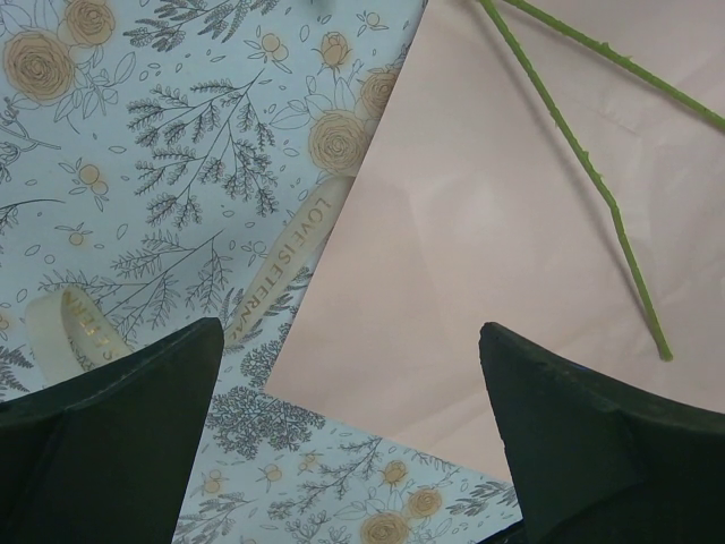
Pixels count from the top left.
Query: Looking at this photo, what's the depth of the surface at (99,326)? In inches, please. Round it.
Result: around 12 inches
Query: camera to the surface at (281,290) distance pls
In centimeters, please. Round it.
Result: around 29 centimeters
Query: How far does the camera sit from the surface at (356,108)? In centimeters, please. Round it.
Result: around 28 centimeters
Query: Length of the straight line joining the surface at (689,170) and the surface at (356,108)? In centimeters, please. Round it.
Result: around 24 centimeters
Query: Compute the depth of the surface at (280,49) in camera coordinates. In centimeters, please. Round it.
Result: around 27 centimeters
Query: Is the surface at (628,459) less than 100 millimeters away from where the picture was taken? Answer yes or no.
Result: yes
